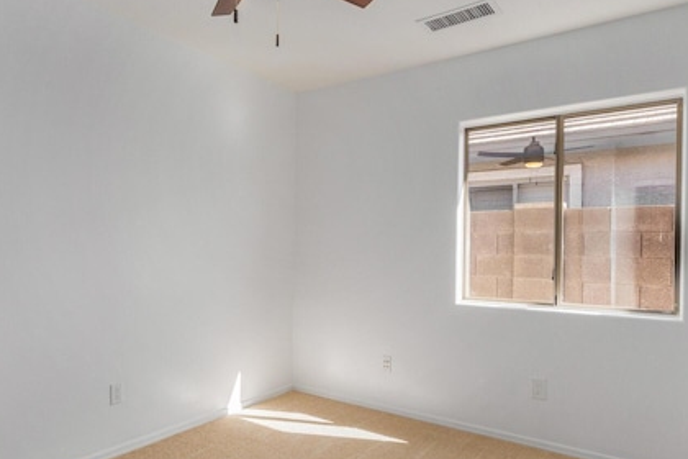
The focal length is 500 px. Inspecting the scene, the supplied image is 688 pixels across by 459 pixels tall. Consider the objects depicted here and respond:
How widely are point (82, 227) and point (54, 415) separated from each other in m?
1.05

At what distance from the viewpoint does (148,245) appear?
3.19 meters

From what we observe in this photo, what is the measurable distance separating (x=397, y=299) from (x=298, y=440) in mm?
1278

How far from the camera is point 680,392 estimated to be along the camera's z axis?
2.87 m

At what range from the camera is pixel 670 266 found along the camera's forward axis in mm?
3020

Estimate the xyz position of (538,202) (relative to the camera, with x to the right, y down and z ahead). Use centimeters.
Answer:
(131, -18, 351)

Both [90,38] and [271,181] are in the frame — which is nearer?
[90,38]

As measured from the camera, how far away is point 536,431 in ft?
10.8

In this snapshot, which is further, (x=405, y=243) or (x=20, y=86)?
(x=405, y=243)

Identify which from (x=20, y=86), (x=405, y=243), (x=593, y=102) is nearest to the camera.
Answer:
(x=20, y=86)

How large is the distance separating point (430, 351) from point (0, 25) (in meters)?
3.29

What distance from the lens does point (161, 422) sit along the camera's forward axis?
3.24 meters

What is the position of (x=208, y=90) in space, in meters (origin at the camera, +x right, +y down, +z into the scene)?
(-0.99, -1.00, 3.64)

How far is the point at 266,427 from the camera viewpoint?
3.51 meters

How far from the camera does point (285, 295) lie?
14.3 feet

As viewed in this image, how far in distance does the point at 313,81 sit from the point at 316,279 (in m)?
1.67

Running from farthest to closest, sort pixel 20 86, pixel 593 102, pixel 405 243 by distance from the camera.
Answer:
pixel 405 243 > pixel 593 102 > pixel 20 86

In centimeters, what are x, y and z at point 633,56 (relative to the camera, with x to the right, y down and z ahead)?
(169, -101, 308)

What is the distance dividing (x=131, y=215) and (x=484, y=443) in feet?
8.92

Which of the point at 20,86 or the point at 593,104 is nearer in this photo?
the point at 20,86

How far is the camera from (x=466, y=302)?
3655 millimetres

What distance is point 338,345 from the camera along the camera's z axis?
420cm

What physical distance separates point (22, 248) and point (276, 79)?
2.38 m
